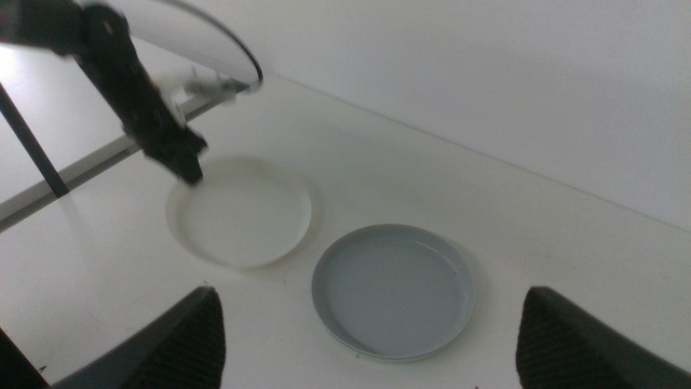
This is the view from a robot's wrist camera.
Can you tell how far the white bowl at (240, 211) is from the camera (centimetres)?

The camera is 67.3 cm from the white bowl at (240, 211).

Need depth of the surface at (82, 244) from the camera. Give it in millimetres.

The surface at (82, 244) sits about 645 mm away.

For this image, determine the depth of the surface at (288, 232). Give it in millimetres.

638 mm, roughly.

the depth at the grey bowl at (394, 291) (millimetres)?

I'd say 563 mm.

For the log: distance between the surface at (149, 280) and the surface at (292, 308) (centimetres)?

That's roughly 18.2 cm.

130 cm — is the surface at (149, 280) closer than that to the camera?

Yes.

